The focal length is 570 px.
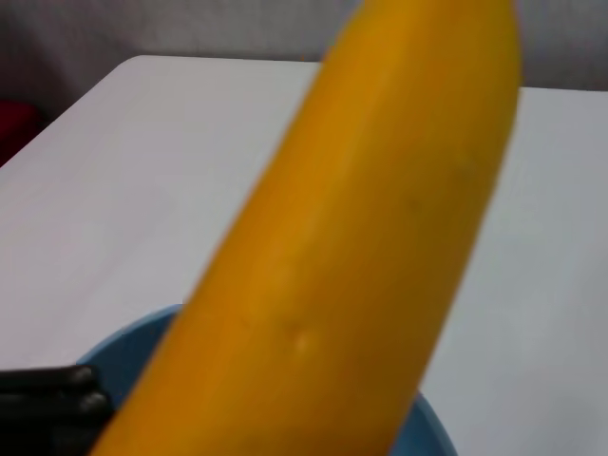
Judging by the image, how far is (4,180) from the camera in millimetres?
593

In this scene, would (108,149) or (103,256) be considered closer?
(103,256)

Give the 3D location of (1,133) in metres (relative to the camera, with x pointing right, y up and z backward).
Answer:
(-0.491, 0.152, -0.922)

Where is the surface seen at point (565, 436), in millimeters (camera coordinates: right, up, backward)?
(125, -101, -284)

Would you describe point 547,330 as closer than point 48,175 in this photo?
Yes

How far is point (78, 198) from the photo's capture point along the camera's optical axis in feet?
1.740

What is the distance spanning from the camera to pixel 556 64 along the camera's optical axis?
1.588 ft

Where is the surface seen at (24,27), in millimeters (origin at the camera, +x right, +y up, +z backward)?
(-403, 285, -816)

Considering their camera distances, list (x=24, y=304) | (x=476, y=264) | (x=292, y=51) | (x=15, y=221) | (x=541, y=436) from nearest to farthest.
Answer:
(x=541, y=436) < (x=476, y=264) < (x=24, y=304) < (x=15, y=221) < (x=292, y=51)

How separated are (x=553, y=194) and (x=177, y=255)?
274mm

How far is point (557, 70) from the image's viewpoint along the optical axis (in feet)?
1.603

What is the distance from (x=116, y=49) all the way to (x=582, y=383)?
68.8 cm

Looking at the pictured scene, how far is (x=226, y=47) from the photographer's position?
66.9 centimetres

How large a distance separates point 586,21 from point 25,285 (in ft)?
1.574

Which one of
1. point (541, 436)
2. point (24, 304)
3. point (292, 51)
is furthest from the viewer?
point (292, 51)

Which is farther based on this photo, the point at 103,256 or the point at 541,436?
the point at 103,256

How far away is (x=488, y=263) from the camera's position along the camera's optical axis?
362mm

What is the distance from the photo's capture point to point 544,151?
0.415 m

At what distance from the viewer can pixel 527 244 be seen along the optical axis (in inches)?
14.34

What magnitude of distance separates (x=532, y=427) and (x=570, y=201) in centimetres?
15.6

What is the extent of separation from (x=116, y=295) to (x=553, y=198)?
315 millimetres

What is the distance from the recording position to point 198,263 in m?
0.432

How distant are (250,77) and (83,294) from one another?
301mm
